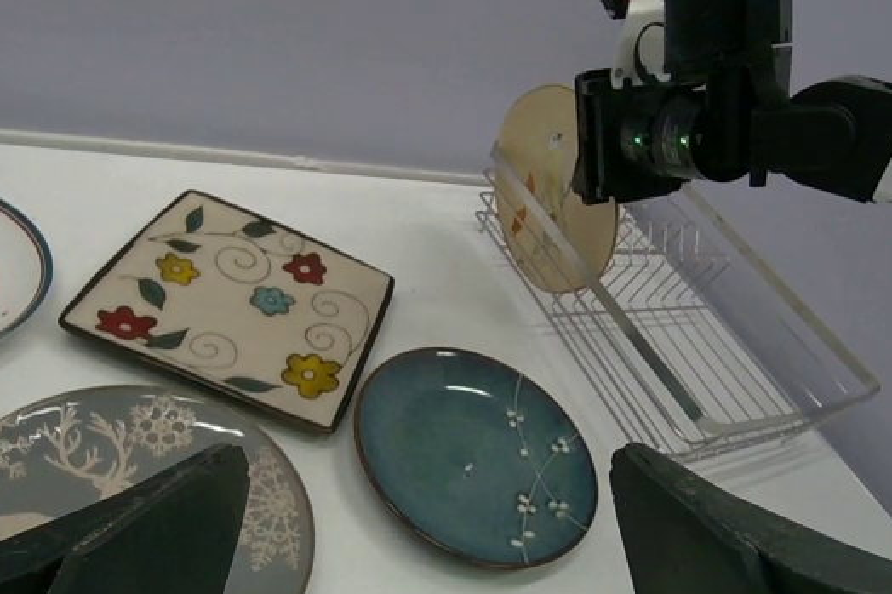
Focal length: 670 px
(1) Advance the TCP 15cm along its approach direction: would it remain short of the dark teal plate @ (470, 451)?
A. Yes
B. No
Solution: A. Yes
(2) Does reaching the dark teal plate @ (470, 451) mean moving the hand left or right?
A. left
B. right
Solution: B. right
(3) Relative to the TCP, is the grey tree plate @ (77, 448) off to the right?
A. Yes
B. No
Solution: B. No
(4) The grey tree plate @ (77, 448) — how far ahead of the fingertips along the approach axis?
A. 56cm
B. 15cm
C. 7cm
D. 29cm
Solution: B. 15cm
